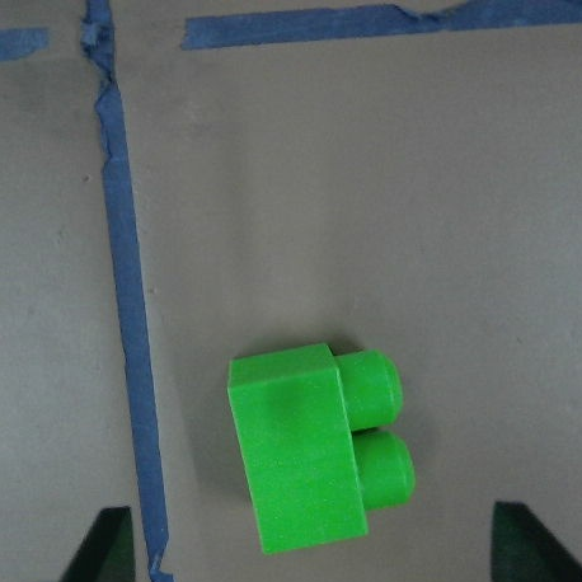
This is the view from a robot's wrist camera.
**How far am I from the green block, measured at the fingertips? Report lengths in m.**
0.038 meters

